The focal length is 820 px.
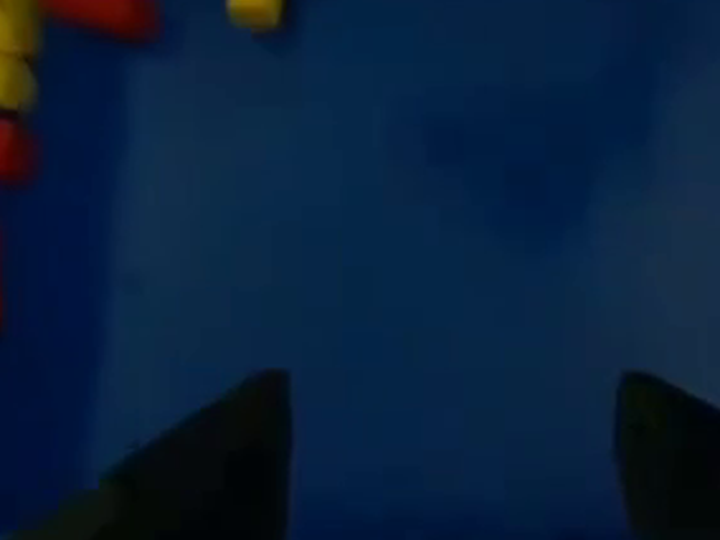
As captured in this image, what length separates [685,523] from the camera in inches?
3.37

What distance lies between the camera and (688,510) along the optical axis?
0.085 m

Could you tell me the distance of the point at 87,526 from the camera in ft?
0.213

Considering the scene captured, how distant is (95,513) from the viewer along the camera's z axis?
6.7cm

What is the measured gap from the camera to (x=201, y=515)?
68 millimetres

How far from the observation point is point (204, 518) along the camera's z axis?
0.069 metres

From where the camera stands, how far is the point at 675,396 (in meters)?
0.094

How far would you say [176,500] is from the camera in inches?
2.72

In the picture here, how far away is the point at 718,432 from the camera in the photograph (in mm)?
84
